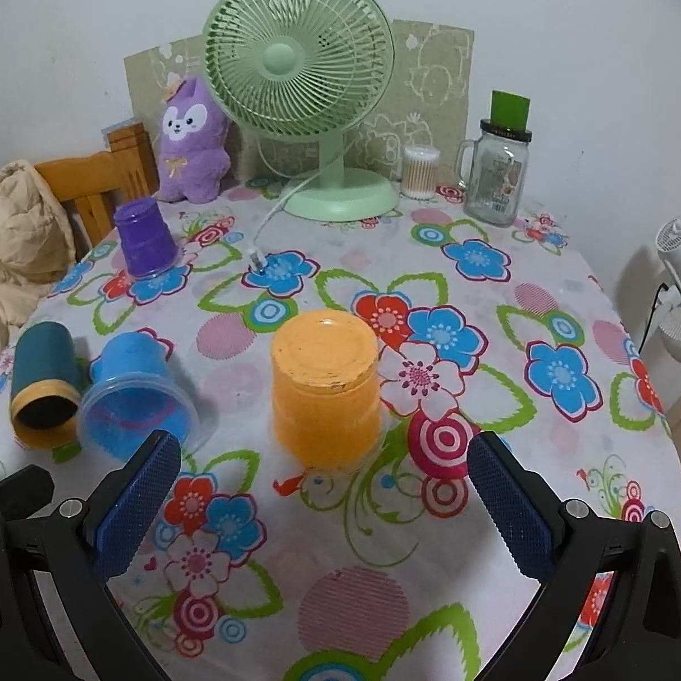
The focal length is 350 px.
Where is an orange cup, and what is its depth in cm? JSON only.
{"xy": [325, 386], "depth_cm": 15.2}
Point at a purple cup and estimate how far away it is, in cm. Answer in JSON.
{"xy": [145, 241], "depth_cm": 33.1}
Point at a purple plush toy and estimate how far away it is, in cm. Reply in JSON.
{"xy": [190, 142], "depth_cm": 43.8}
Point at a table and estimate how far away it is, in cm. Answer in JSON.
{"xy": [495, 344], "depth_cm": 26.4}
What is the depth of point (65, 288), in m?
0.360
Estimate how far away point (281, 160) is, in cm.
54.1
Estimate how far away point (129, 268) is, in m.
0.348
